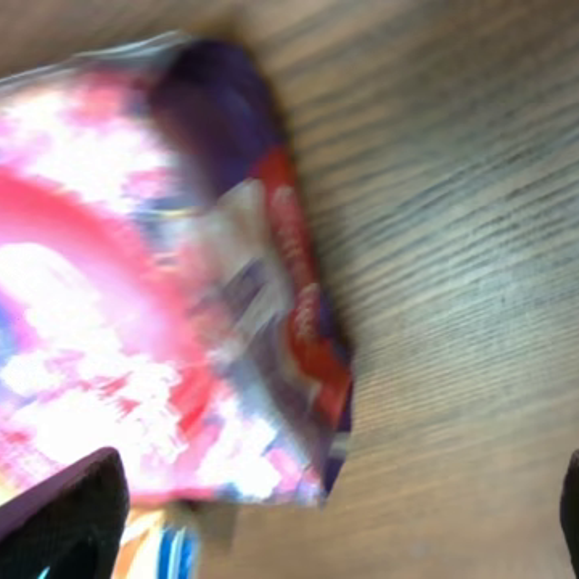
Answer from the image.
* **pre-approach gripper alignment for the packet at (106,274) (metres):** left 0.049, up 0.028
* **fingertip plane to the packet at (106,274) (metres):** 0.028
